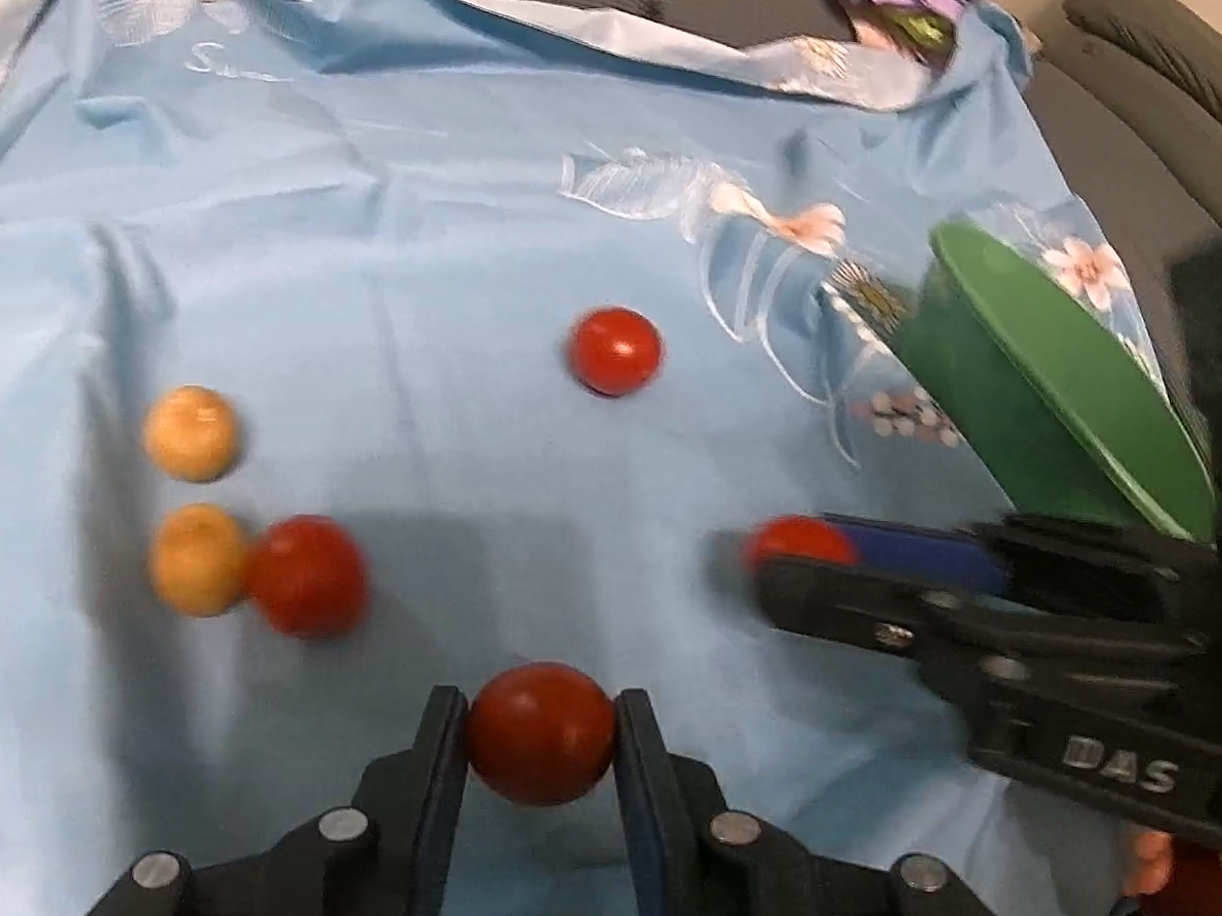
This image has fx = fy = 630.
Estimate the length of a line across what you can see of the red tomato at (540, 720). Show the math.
Physical span ≈ 2.6 cm
Endpoints: (540, 663), (540, 805)
Span in pixels = 805 − 663 = 142 px
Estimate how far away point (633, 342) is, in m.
0.197
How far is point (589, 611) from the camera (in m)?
0.166
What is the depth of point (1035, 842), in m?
0.146
